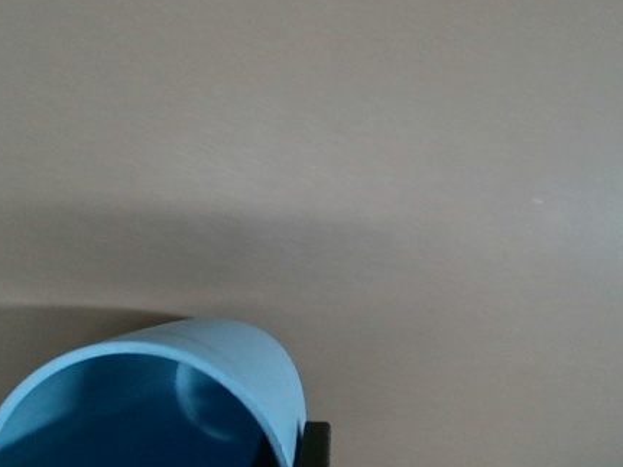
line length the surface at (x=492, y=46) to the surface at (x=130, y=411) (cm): 27.0
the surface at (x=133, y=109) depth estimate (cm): 21.9
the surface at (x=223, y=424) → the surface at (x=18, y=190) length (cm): 11.8
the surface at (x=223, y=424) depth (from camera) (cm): 22.6
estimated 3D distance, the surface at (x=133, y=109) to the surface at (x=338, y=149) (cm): 9.6
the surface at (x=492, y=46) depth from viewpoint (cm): 32.2
